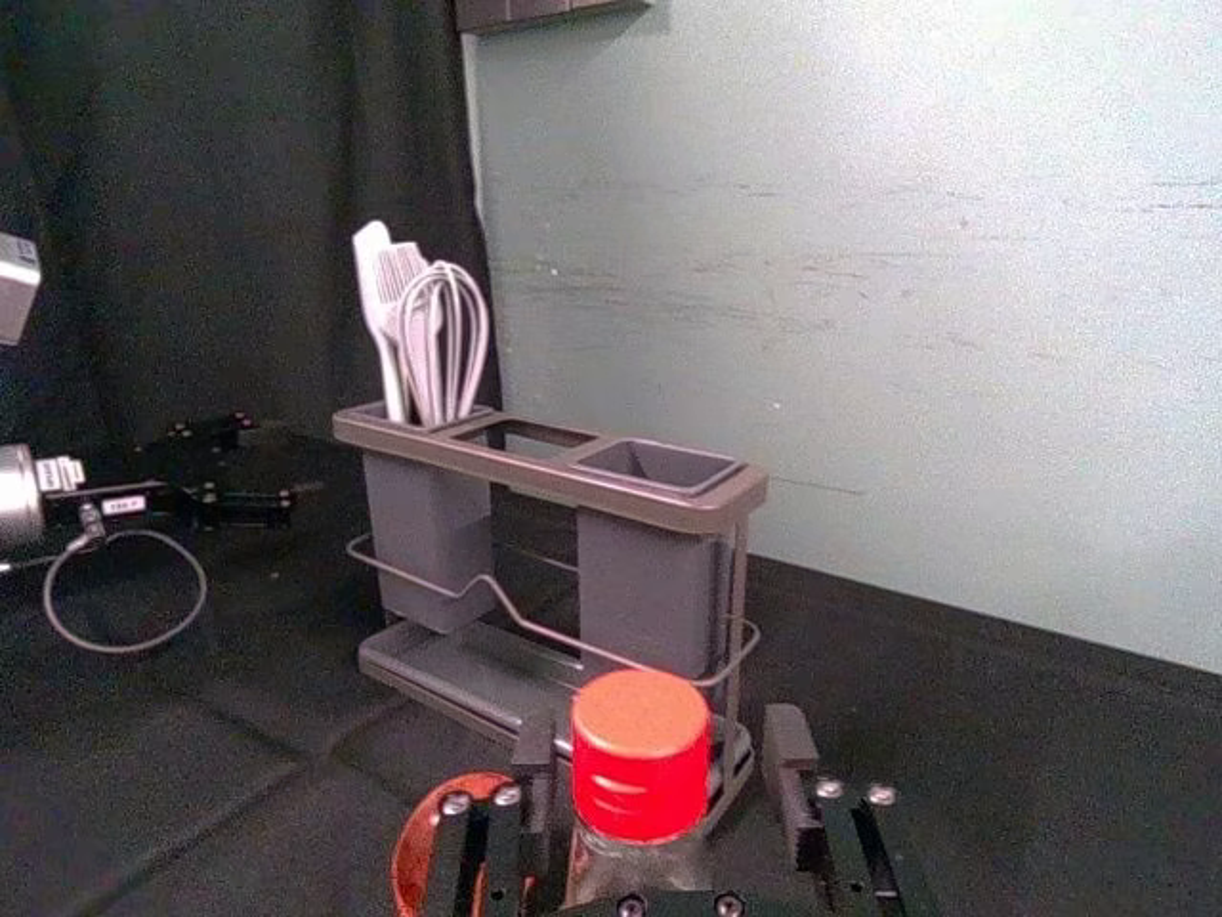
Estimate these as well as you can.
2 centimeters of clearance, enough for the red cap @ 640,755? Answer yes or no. no
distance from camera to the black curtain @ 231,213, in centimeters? 84.9 centimeters
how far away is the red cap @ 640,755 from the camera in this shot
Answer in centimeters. 14.5 centimeters
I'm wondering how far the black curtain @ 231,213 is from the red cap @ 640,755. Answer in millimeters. 894 millimeters
